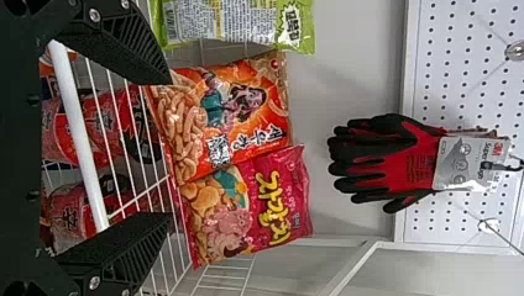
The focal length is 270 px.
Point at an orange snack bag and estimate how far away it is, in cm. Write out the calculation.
Location: (220, 115)
Opposite edges: (160, 133), (286, 91)
Apparent size = sqrt((286 - 160)^2 + (133 - 91)^2) = 133 px
True size ≈ 19.9 cm
Depth = focal length * true size / apparent size = 270 * 19.9 / 133 = 40.4 cm
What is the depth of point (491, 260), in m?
0.468
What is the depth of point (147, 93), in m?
0.346
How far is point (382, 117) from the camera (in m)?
0.376
